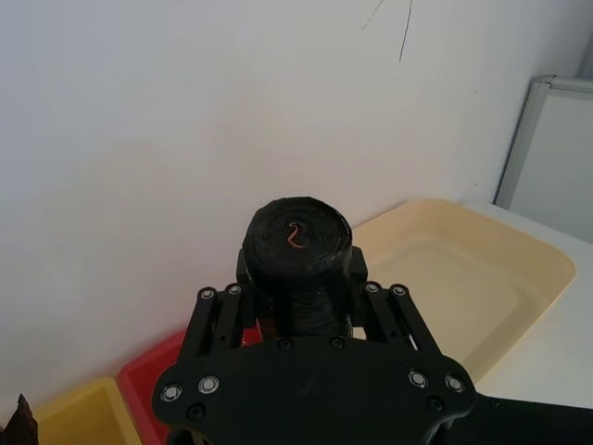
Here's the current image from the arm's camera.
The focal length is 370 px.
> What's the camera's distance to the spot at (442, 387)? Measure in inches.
It's roughly 4.1 in from the lens.
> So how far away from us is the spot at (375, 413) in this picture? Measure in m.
About 0.098 m from the camera.
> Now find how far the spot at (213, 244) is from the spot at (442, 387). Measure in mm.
roughly 339 mm
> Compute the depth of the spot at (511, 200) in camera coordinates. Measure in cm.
Its depth is about 89.7 cm.
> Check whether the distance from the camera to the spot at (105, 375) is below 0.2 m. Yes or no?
No.
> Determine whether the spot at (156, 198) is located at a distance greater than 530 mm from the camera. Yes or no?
No.
